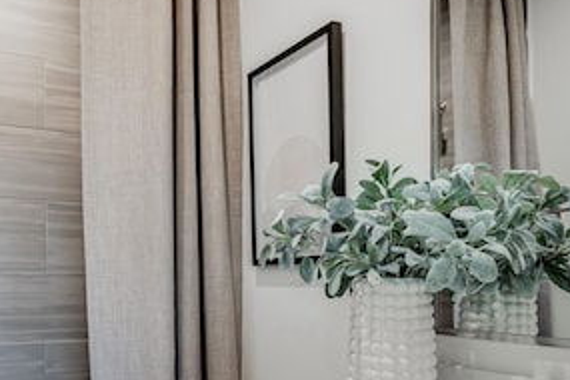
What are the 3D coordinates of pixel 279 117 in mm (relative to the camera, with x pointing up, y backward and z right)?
(202, -1678, -33)

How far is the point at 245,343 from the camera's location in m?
1.76

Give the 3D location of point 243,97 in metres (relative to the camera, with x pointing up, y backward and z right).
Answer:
(0.29, -1.87, -0.15)

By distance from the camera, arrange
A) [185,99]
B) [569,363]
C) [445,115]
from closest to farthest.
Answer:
[569,363], [445,115], [185,99]

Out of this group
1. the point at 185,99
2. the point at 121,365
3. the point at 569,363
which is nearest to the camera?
the point at 569,363

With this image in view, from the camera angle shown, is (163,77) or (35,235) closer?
(163,77)

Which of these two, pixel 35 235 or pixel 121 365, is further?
pixel 35 235

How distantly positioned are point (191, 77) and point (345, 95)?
21.1 inches

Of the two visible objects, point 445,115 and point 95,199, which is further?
point 95,199

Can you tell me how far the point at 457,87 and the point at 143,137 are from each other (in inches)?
33.3

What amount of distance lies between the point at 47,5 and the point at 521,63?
5.95 feet

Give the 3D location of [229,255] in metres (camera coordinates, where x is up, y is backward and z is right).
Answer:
(-0.21, -1.73, -0.18)

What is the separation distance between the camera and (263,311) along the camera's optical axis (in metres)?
1.69

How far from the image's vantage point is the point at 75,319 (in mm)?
2066

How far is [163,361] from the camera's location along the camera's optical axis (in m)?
1.53

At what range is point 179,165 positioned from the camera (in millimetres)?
1712

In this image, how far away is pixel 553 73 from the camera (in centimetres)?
110

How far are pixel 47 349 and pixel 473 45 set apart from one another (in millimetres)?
1731

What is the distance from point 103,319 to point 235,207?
1.84 ft

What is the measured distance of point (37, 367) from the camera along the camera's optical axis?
1957mm

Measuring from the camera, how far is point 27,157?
2.07 m

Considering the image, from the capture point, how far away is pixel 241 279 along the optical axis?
180 cm

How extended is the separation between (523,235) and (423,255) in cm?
14
